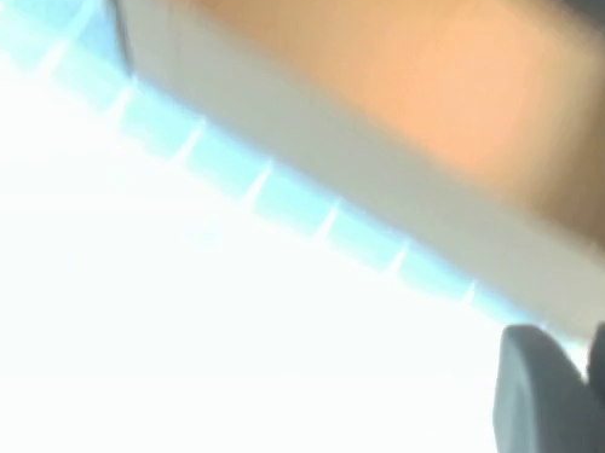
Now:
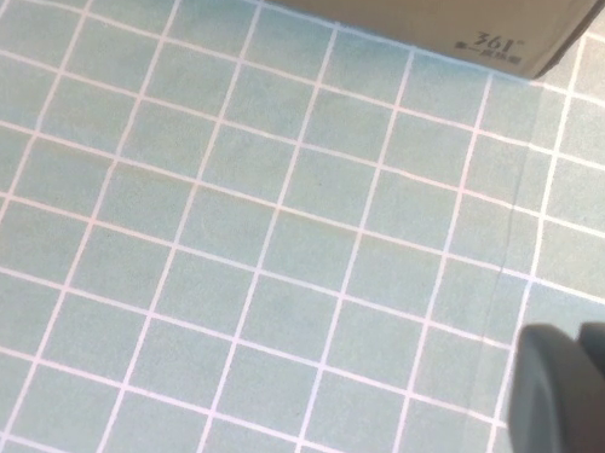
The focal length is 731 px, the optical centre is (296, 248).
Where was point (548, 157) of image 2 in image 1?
hidden
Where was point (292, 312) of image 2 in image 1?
out of view
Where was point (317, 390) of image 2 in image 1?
out of view
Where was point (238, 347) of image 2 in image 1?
out of view
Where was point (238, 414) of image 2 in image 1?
out of view
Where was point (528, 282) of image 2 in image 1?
out of view
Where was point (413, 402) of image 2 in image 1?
out of view
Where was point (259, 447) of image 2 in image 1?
out of view
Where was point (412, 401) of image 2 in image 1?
out of view
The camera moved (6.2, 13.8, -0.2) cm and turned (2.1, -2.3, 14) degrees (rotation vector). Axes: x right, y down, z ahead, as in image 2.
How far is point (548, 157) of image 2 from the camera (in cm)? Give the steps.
In image 1: hidden, so can't triangulate
Depth ≈ 43.2 cm
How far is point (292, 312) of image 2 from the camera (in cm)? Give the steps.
In image 1: out of view, so can't triangulate
Depth ≈ 40.1 cm
